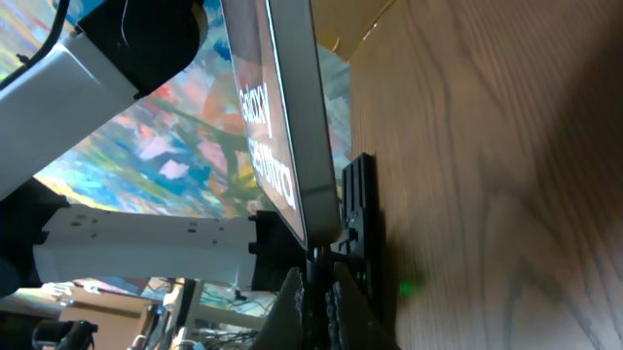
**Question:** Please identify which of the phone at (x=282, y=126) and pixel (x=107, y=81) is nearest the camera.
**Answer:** phone at (x=282, y=126)

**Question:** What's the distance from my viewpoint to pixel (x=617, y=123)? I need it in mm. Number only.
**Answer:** 237

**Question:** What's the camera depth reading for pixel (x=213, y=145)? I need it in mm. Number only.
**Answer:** 1149

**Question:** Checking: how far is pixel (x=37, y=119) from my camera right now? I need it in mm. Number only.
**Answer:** 226

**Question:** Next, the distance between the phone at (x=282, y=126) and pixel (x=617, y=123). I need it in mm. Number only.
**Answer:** 296

